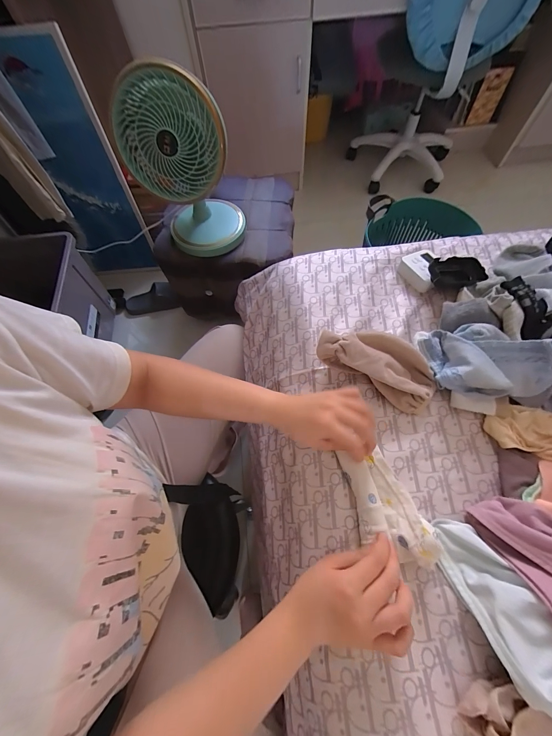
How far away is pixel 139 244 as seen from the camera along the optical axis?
3.344ft

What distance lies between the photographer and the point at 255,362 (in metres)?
0.538

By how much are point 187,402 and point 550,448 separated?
48.3 cm

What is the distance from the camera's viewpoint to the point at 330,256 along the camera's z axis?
54.3 centimetres

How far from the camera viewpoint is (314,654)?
1.055 ft

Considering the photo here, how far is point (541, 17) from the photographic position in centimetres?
111.8

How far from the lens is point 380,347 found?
410 mm

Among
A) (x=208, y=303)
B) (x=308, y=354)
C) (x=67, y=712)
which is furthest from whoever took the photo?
(x=208, y=303)

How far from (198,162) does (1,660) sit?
2.422 feet

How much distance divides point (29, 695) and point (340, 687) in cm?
29.5

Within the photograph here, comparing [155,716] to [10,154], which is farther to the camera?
[10,154]

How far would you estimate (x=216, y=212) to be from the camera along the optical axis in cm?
81.3

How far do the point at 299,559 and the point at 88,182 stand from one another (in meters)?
1.187

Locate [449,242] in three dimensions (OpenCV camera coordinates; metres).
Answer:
(0.343, -0.248, 0.550)

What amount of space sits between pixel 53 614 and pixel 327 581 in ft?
0.782

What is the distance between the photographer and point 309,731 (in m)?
0.309

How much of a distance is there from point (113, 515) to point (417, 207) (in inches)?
45.90

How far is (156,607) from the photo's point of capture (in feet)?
1.051

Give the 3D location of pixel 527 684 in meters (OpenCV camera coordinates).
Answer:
(0.217, 0.273, 0.240)

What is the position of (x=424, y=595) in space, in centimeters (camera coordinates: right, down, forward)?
(17.0, 26.1, 31.9)

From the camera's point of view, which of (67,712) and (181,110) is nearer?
(67,712)

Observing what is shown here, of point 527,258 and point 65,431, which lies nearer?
point 65,431

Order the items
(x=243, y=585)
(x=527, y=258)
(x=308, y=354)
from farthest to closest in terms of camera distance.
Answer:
(x=243, y=585)
(x=527, y=258)
(x=308, y=354)
